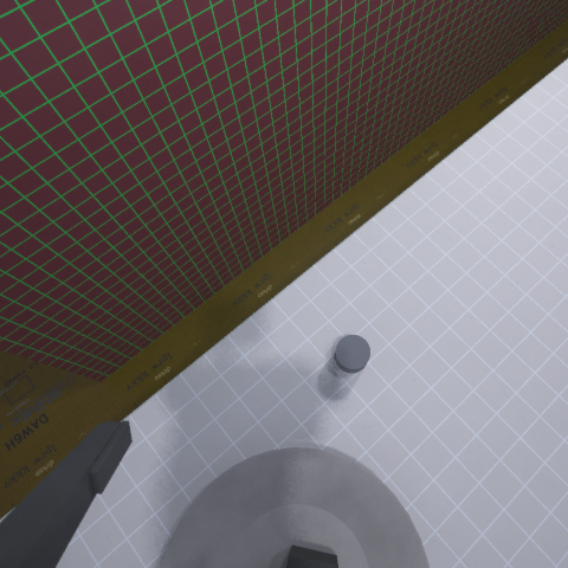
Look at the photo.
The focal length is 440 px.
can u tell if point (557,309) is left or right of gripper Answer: right
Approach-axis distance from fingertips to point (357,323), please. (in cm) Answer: 32.3 cm
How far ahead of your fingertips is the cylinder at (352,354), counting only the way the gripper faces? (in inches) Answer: 11.1 in
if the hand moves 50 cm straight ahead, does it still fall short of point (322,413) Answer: no
